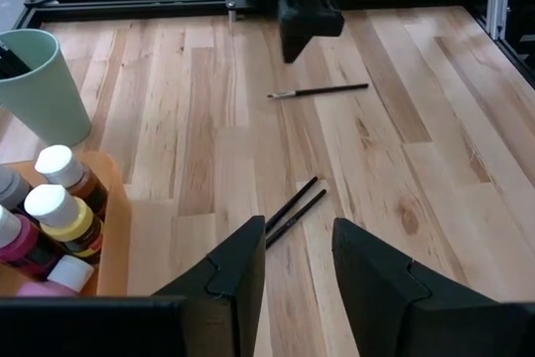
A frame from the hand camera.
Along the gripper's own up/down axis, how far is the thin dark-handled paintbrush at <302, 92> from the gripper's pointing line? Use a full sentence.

The gripper's vertical error to the thin dark-handled paintbrush at <302, 92>, expressed in its own frame, is 2.0 cm up.

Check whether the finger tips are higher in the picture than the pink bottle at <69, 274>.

Yes.

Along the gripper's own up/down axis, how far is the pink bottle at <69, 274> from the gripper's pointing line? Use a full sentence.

The gripper's vertical error to the pink bottle at <69, 274>, expressed in its own frame, is 10.1 cm down.

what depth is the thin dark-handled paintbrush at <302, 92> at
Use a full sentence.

The camera's distance to the thin dark-handled paintbrush at <302, 92> comes out to 43.7 cm.

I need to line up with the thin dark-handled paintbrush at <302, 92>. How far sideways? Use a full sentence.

Centering the tool tip on the thin dark-handled paintbrush at <302, 92> calls for a sideways translation of 3.0 cm right.

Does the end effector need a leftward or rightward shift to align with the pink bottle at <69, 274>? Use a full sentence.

Horizontally, the pink bottle at <69, 274> is offset from the gripper to the left.

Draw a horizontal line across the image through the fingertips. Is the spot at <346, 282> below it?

Yes.

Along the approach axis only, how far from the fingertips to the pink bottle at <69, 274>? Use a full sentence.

Counting only the direction the gripper points, the pink bottle at <69, 274> is ahead of the jaw tips by 11.7 cm.

